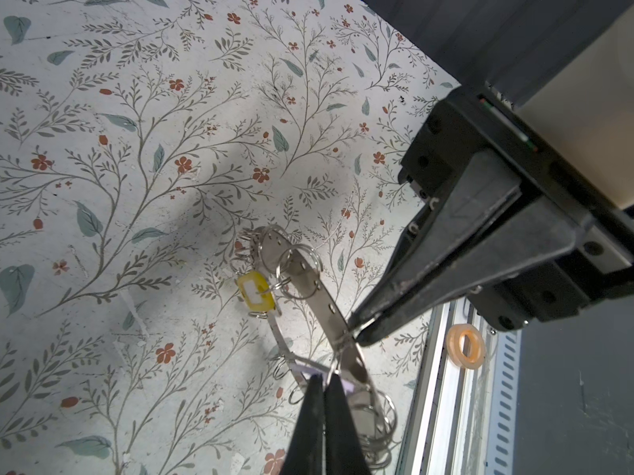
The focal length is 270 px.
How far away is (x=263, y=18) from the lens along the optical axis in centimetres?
35.9

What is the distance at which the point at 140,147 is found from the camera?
259 mm

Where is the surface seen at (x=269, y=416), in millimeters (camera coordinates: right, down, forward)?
(-41, 144, 231)

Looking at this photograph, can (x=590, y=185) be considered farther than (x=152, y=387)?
No

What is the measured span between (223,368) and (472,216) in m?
0.222

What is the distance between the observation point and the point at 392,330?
9.2cm

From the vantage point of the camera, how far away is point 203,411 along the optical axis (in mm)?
217

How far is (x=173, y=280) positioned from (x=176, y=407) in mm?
94

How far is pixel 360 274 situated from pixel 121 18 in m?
0.365

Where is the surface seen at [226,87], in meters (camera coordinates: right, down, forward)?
(-0.104, -0.161, 0.310)

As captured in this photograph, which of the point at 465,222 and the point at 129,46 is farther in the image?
the point at 129,46

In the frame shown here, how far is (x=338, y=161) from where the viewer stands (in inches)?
13.16

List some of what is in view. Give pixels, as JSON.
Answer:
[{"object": "keyring", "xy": [315, 283]}, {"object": "yellow tag", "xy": [257, 292]}, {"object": "lilac tag", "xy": [307, 370]}]

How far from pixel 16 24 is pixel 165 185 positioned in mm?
192

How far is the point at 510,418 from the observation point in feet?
1.020

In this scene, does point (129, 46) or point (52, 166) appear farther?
point (129, 46)

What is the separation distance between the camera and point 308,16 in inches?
15.40

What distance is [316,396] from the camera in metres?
0.081
